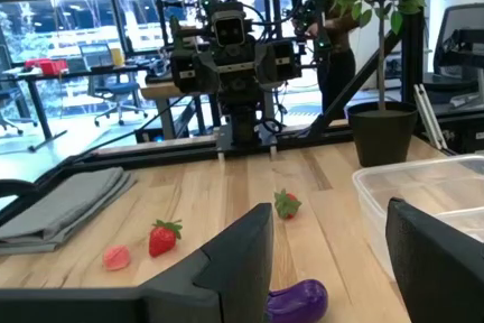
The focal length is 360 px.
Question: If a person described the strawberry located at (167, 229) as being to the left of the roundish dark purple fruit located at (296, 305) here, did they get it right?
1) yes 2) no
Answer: 1)

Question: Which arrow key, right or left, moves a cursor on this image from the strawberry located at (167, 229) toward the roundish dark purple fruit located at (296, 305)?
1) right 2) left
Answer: 1)

